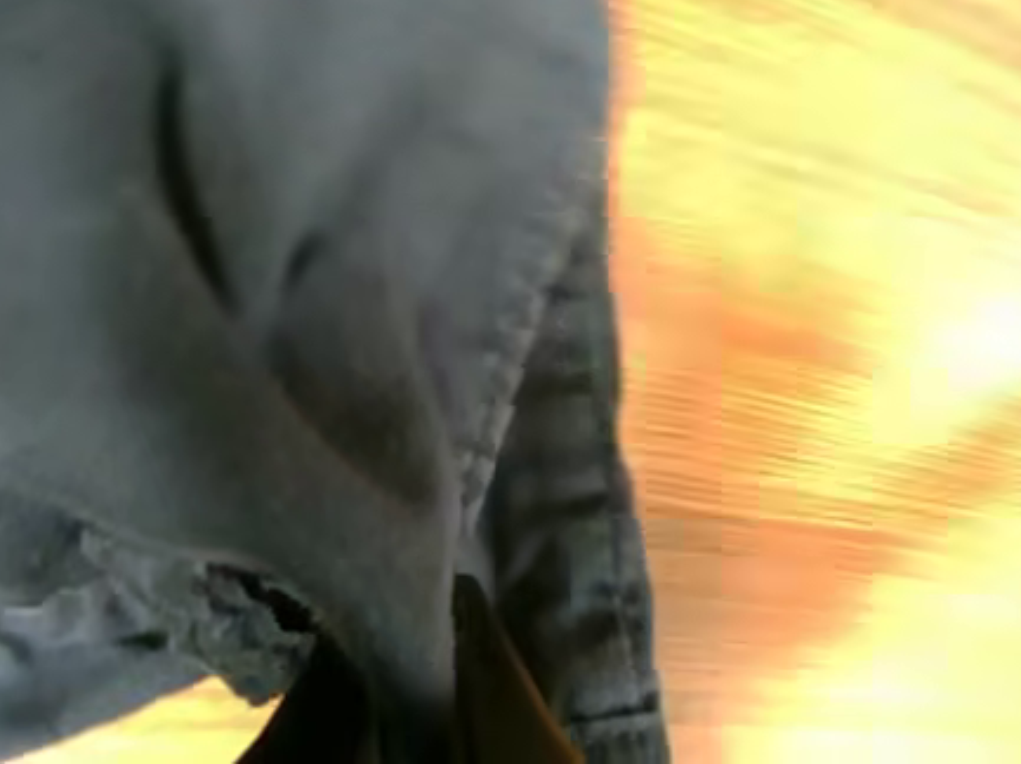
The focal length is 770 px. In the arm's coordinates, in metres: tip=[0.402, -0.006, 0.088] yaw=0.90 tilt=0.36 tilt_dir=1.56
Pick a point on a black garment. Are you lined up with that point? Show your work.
Black garment: pixel (133, 194)
Going straight down, the gripper lands at: (300, 383)
Error right in the picture ~ -0.036 m
Error up in the picture ~ 0.047 m
Picture right, in the arm's axes = (cos(yaw), sin(yaw)) = (cos(0.90), sin(0.90)) = (0.622, 0.783)
Picture up, in the arm's axes = (-sin(yaw), cos(yaw)) = (-0.783, 0.622)
Move = error right * picture right + error up * picture up = -0.036 * (0.622, 0.783) + 0.047 * (-0.783, 0.622) = (-0.059, 0.001) m
Goal = tip + move = (0.402, -0.006) + (-0.059, 0.001) = (0.343, -0.005) m
Distance to move = sqrt((-0.059)**2 + 0.001**2) = 0.059 m
Lined up (within 0.02 m)? 0.059 >= 0.02, so no
